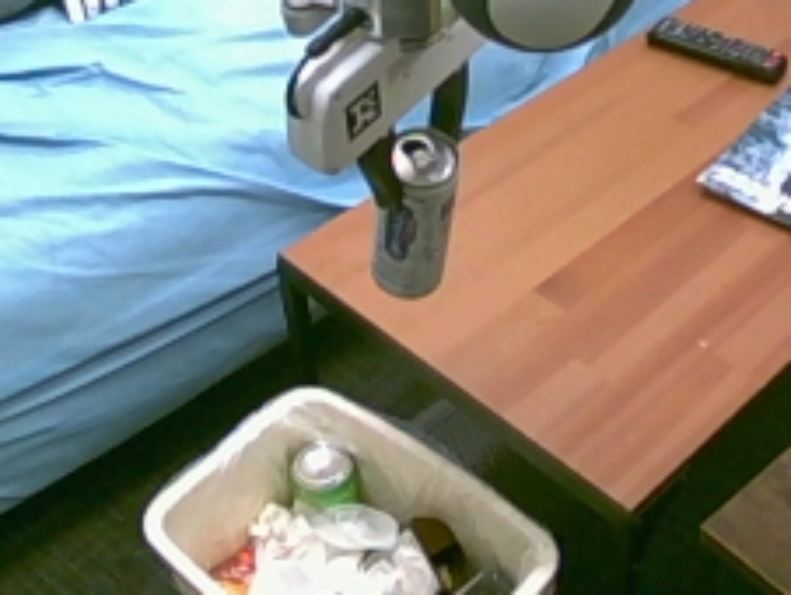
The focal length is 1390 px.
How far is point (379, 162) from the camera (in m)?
0.945
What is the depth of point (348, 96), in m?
0.847
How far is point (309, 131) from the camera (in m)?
0.856
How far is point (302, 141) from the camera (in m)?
0.867
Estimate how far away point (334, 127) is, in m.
0.849
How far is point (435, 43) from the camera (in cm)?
90.8
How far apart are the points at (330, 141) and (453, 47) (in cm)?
11.9
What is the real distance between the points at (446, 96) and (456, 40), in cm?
6.0
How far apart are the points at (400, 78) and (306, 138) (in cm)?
7.2
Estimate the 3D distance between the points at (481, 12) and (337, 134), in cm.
16.8
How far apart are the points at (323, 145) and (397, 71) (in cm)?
6.8
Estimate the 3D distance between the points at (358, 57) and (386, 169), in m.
0.127
